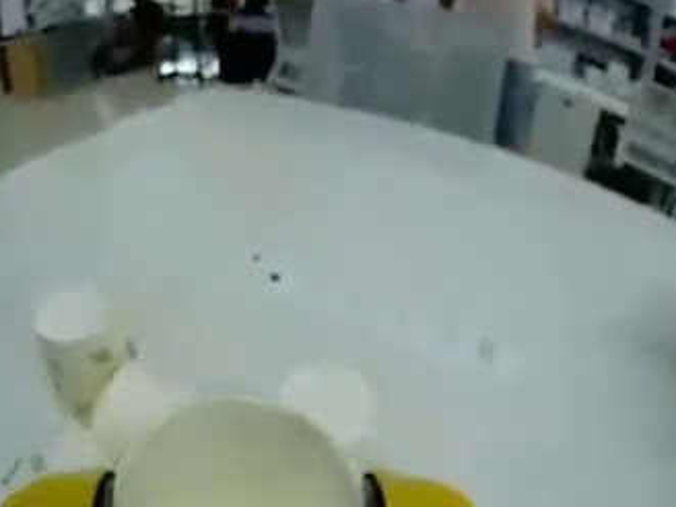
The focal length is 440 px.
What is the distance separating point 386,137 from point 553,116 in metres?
1.99

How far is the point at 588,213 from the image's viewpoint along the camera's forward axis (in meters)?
0.66

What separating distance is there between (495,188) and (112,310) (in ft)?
1.95

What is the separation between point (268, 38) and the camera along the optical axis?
3906mm

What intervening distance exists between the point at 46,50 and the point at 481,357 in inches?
204.20

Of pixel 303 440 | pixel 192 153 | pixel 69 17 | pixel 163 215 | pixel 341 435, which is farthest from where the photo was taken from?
pixel 69 17

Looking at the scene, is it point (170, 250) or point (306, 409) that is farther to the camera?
point (170, 250)

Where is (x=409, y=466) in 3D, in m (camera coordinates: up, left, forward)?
(-0.135, -0.052, 0.258)

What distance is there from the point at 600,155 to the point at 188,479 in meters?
2.76

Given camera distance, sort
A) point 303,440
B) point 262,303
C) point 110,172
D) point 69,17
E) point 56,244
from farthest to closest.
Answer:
1. point 69,17
2. point 110,172
3. point 56,244
4. point 262,303
5. point 303,440

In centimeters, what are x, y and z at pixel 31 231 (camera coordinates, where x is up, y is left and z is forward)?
(3.1, 35.0, 41.8)

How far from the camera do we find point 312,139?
0.73 meters

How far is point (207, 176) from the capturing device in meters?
0.57

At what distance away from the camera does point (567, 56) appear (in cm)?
379.4

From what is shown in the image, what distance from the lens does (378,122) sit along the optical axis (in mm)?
871

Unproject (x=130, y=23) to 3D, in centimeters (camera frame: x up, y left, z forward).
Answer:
(281.5, 227.7, 427.3)

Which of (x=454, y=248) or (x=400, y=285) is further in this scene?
(x=454, y=248)

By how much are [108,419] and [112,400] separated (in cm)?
1.1

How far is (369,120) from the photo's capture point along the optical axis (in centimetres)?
87.8

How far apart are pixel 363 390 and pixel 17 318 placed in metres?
0.31

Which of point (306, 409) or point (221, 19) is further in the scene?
point (221, 19)

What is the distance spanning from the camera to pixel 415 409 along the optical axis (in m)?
0.30

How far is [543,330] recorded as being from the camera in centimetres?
39.1
